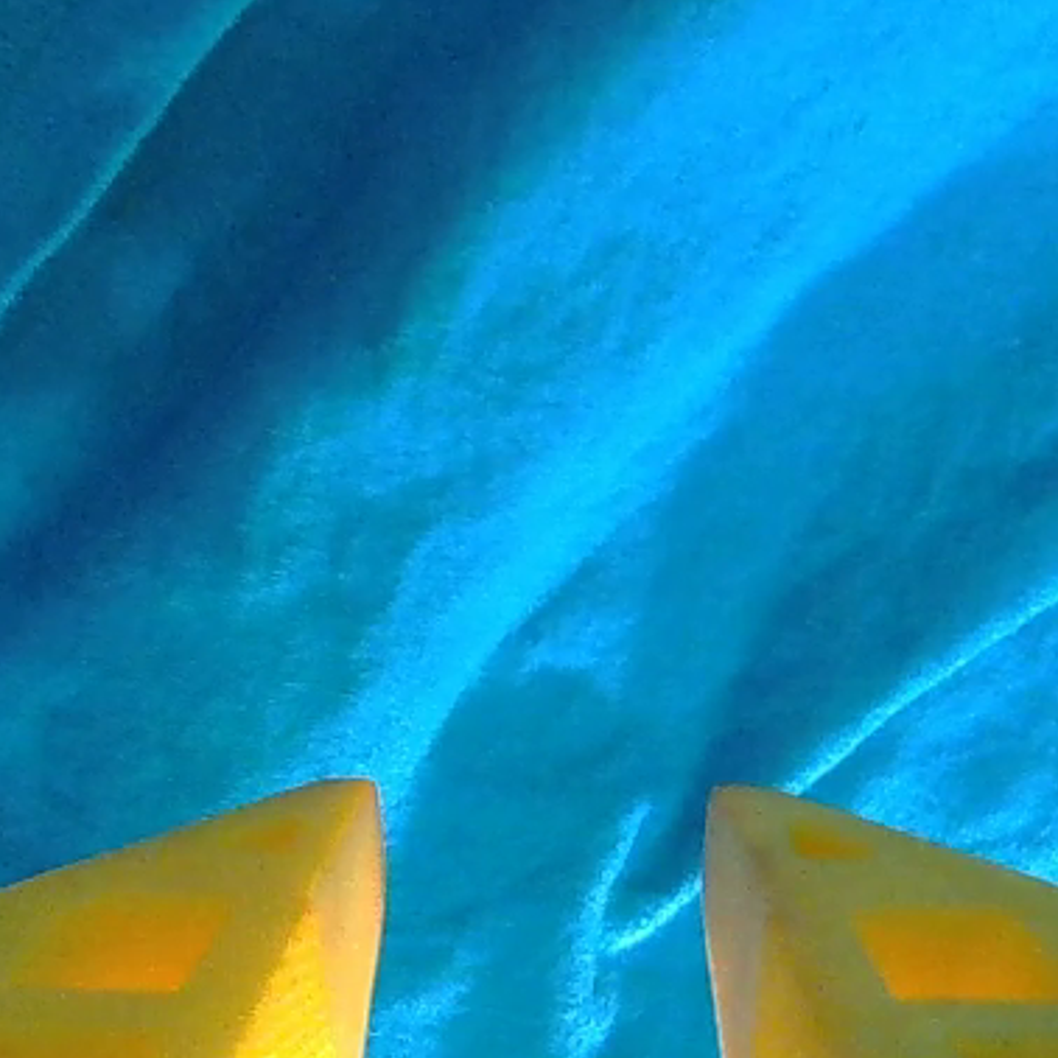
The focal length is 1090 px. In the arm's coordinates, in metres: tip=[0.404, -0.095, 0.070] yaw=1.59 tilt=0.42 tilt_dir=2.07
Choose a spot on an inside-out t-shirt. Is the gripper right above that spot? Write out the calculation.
Inside-out t-shirt: pixel (692, 334)
Going straight down, the gripper lands at: (392, 606)
Offset right in the image ≈ 0.042 m
Offset up in the image ≈ 0.032 m
Image right, in the arm's axes = (cos(yaw), sin(yaw)) = (cos(1.59), sin(1.59)) = (-0.019, 1.000)
Image up, in the arm's axes = (-sin(yaw), cos(yaw)) = (-1.000, -0.019)
Move = offset right * image right + offset up * image up = 0.042 * (-0.019, 1.000) + 0.032 * (-1.000, -0.019) = (-0.033, 0.041) m
Target = tip + move = (0.404, -0.095) + (-0.033, 0.041) = (0.371, -0.054) m
Length of the move = sqrt((-0.033)^2 + 0.041^2) = 0.053 m
Lined up (within 0.02 m)? 0.053 >= 0.02, so no
